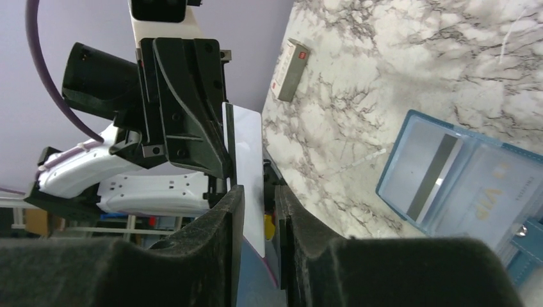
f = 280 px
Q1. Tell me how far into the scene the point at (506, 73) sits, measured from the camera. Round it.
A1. 0.22 m

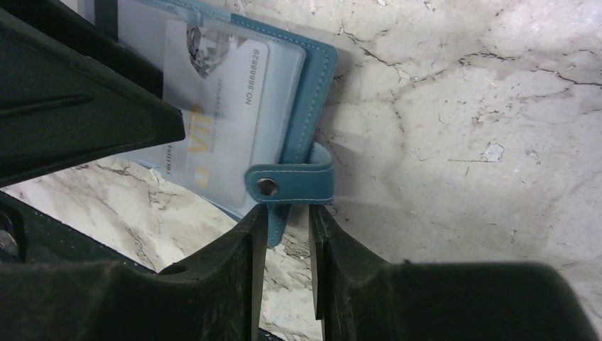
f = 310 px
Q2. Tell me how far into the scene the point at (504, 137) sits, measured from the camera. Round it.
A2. 0.12 m

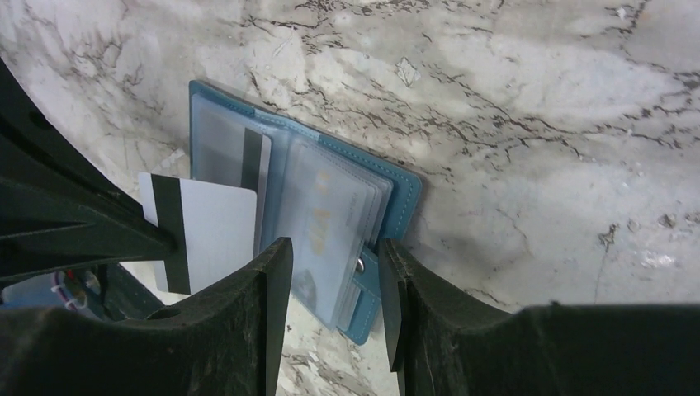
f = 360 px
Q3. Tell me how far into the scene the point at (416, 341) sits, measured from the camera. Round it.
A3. 0.08 m

